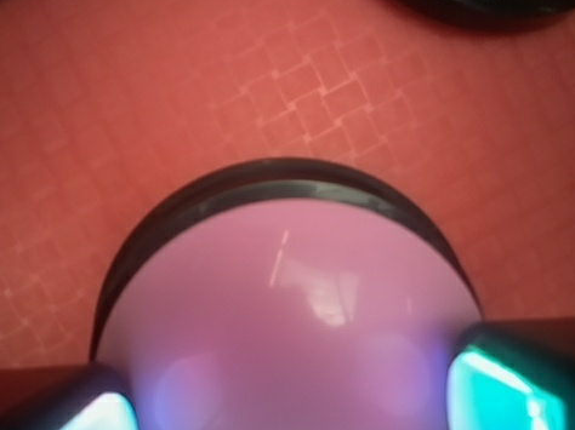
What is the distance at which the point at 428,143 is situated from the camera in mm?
99

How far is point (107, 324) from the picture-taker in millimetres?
66

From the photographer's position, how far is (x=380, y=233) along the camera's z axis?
0.066m

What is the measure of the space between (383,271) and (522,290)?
0.195 ft

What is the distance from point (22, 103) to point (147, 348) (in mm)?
68

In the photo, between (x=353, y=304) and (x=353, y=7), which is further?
(x=353, y=7)

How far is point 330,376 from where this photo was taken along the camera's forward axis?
0.212 feet

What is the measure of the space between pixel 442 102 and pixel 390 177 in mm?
23

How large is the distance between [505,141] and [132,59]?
93 millimetres

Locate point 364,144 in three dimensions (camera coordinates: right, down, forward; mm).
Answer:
(19, -17, 98)

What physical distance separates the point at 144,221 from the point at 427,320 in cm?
5.9

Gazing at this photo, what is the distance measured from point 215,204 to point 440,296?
0.137 ft

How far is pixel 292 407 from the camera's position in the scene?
6.4cm

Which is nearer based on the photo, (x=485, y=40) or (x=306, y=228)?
(x=306, y=228)

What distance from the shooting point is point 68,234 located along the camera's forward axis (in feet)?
0.307

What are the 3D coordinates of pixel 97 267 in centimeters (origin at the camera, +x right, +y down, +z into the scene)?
(-4.5, 1.2, 9.4)

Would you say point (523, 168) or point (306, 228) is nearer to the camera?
point (306, 228)

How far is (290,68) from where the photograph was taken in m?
0.096

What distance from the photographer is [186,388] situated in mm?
64

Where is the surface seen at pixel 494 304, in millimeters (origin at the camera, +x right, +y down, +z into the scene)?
(54, 23, 101)

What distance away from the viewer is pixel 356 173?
86 millimetres
